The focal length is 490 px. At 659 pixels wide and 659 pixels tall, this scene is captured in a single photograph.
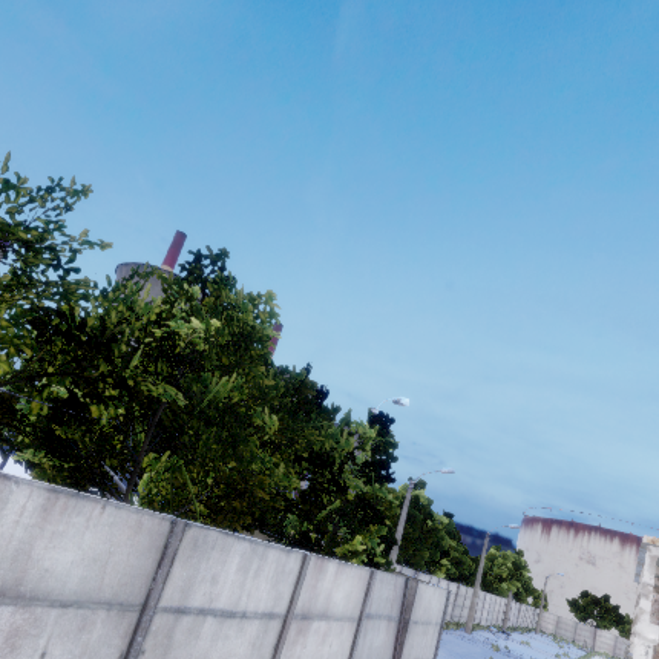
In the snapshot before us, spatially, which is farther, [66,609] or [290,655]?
[290,655]

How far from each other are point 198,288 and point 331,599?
5.87m

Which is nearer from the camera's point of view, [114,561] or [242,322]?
[114,561]

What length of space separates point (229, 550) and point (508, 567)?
7749 cm

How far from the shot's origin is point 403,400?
793 inches

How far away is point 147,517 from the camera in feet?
15.3

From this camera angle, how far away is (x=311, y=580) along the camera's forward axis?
734 cm

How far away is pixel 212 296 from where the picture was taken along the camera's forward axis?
8209mm

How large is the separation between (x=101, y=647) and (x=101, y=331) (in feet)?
10.7

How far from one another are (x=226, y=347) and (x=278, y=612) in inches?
164

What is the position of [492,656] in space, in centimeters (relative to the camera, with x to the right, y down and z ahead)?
(1101, 2245, 3226)

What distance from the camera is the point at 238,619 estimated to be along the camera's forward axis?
5787 millimetres

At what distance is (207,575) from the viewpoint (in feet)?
17.4

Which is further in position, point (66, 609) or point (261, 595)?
point (261, 595)

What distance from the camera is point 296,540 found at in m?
13.0

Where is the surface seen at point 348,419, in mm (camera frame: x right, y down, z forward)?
(499, 2783, 14638)

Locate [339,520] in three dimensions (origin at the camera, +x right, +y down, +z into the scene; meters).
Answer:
(0.24, 5.73, 14.06)

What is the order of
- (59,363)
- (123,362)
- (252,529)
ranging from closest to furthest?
(123,362)
(59,363)
(252,529)

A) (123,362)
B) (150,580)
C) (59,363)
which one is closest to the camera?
(150,580)

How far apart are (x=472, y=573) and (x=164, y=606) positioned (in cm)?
6922

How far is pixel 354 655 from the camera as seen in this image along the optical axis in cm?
859

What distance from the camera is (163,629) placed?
4.76m

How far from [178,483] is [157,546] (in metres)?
1.65
